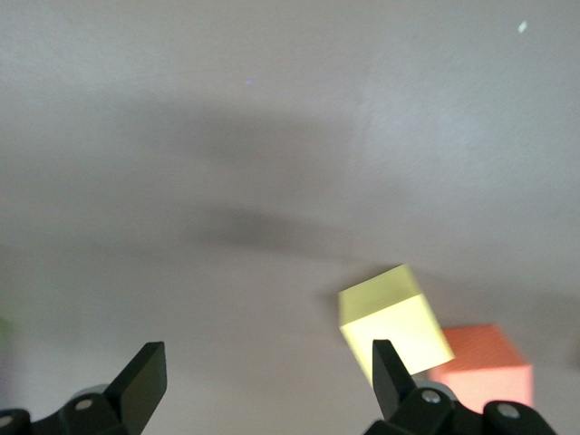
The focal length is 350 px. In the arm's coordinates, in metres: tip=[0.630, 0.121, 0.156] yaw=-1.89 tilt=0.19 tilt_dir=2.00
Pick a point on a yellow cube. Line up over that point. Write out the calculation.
Yellow cube: pixel (391, 321)
Going straight down, the gripper lands at: (302, 243)
Error right in the image ≈ 0.074 m
Error up in the image ≈ -0.042 m
Image right, in the arm's axes = (cos(yaw), sin(yaw)) = (cos(-1.89), sin(-1.89)) = (-0.314, -0.949)
Image up, in the arm's axes = (-sin(yaw), cos(yaw)) = (0.949, -0.314)
Move = error right × image right + error up × image up = 0.074 × (-0.314, -0.949) + (-0.042) × (0.949, -0.314) = (-0.063, -0.057) m
New position = tip + move = (0.630, 0.121) + (-0.063, -0.057) = (0.567, 0.064) m
Distance to move = √((-0.063)² + (-0.057)²) = 0.085 m
Lined up to begin with (within 0.02 m)? 0.085 ≥ 0.02, so no
